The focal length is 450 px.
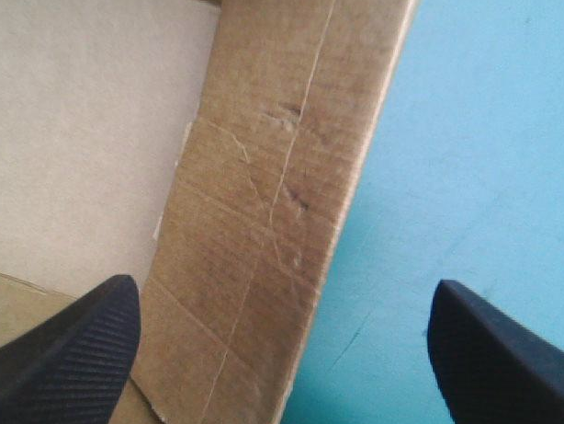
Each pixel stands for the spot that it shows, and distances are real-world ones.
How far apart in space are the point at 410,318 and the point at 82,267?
0.595 ft

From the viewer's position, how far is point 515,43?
0.758ft

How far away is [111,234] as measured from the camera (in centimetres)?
24.8

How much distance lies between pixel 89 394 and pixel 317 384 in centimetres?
18.2

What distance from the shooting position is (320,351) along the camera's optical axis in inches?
10.10

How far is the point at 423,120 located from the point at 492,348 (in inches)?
6.64

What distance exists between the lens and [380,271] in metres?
0.25

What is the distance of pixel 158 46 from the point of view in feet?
0.77

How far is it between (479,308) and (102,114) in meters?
0.21

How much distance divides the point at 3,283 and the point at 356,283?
190 mm

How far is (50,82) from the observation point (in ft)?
0.79

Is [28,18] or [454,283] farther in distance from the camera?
[28,18]

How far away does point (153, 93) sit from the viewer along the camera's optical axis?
238 millimetres

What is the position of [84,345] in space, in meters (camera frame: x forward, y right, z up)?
(0.093, -0.040, -0.027)

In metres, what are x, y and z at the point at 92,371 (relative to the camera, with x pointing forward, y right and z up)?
(0.097, -0.040, -0.033)

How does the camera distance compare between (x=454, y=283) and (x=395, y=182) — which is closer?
(x=454, y=283)

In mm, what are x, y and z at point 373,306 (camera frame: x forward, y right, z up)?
(253, 50, -52)

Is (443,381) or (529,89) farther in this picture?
(529,89)

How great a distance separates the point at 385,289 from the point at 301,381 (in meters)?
0.07

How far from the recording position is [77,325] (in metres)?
0.09

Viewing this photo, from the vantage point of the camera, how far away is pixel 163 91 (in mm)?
238
